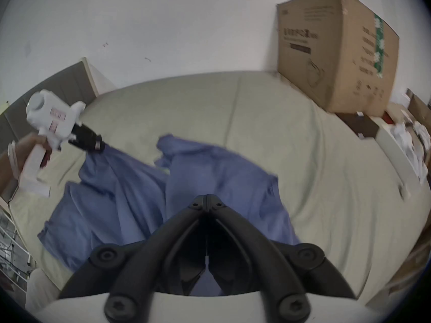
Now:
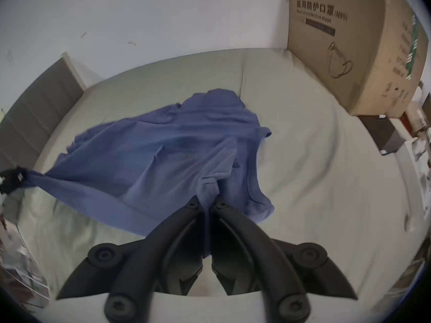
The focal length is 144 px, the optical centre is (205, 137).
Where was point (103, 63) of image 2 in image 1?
[118, 74]
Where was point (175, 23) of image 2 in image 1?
[186, 47]
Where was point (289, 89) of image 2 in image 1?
[275, 96]
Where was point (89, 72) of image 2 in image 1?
[105, 80]
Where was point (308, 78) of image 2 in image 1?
[291, 90]
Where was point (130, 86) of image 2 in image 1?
[144, 93]
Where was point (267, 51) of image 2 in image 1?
[260, 73]
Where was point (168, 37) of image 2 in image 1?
[178, 58]
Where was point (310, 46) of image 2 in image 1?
[294, 66]
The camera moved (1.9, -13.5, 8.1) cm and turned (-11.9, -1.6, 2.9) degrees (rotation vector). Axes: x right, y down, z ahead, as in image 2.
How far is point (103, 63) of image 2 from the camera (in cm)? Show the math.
Same point in image 1: (118, 74)
Lens distortion: too large to triangulate
Depth by eye ≈ 75.6 cm
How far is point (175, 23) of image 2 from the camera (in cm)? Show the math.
Same point in image 1: (186, 47)
Lens distortion: too large to triangulate
Depth by eye ≈ 61.0 cm
